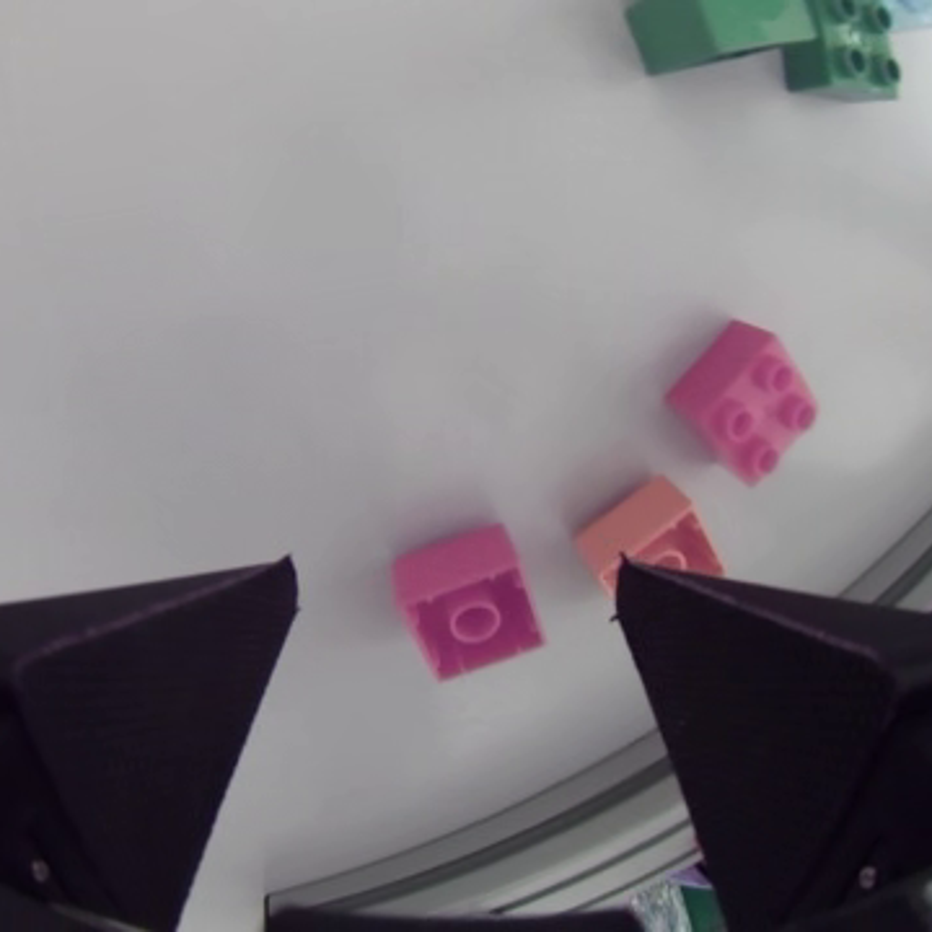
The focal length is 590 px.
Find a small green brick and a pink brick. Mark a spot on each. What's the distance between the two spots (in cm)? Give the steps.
Small green brick: at (837, 66), depth ~ 10.7 cm
Pink brick: at (459, 581), depth ~ 13.6 cm
Offset in the image plane ~ 16.3 cm
Depth offset = 13.6 - 10.7 = 2.9 cm
Distance = sqrt(offset in the image plane**2 + depth offset**2) = sqrt(16.3**2 + 2.9**2) = 16.6 cm
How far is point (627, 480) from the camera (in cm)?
16.1
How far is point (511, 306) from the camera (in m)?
0.137
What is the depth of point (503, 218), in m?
0.129
